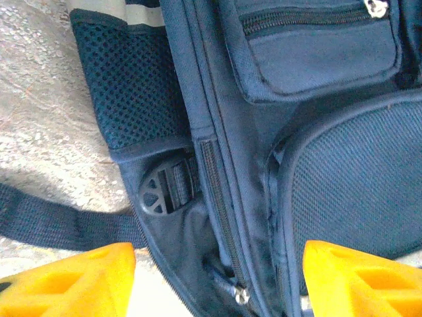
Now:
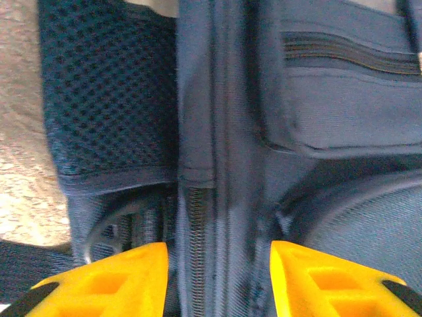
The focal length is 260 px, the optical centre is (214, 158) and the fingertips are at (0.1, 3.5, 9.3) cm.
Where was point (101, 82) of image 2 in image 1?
[125, 83]
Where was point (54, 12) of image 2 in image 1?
[89, 45]
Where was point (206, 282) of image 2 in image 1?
[228, 210]
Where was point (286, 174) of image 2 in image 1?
[274, 121]
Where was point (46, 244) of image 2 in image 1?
[111, 210]
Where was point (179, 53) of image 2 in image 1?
[171, 50]
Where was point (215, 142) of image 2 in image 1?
[210, 106]
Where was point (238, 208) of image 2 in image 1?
[239, 153]
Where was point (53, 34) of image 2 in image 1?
[91, 59]
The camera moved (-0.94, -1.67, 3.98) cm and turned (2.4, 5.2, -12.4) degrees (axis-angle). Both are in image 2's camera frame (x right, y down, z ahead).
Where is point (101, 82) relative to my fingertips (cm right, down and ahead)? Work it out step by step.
Match in image 1: (125, 83)
Lens distortion: small, but the point shifts too little to triangulate reliably
Depth ≈ 8.8 cm
Right of the camera = (x - centre x) * depth / focal length = (101 - 214) * 8.8 / 260 = -3.8 cm
Down from the camera = (y - centre y) * depth / focal length = (82 - 158) * 8.8 / 260 = -2.6 cm
Offset = (right, down, depth) - fingertips = (-3.8, -2.6, 8.8) - (0.1, 3.5, 9.3) = (-3.9, -6.1, -0.5) cm
Would closing now pinch that exact spot? no
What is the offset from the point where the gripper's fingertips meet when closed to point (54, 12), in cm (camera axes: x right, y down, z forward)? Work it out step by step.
Match in image 1: (89, 45)
Lens distortion: small
Without the rotation = (89, 45) rotated by (-2.4, -5.2, 12.4) degrees = (89, 26)
Disparity in x = 89 - 54 = 35 px
Pixels from centre = 89 - 214 = -125 px
Depth = (focal length * move right - pixels from centre * move ahead) / disparity = (260 * (-0.94) - (-125) * 3.98) / 35 = (-244.4 - (-497.5)) / 35 = 253.1 / 35 = 7.2 cm
Right of the camera = (x - centre x) * depth / focal length = (54 - 214) * 7.2 / 260 = -4.4 cm
Down from the camera = (y - centre y) * depth / focal length = (12 - 158) * 7.2 / 260 = -4.0 cm
Offset = (right, down, depth) - fingertips = (-4.4, -4.0, 7.2) - (0.1, 3.5, 9.3) = (-4.5, -7.5, -2.1) cm
Would closing now pinch that exact spot? no
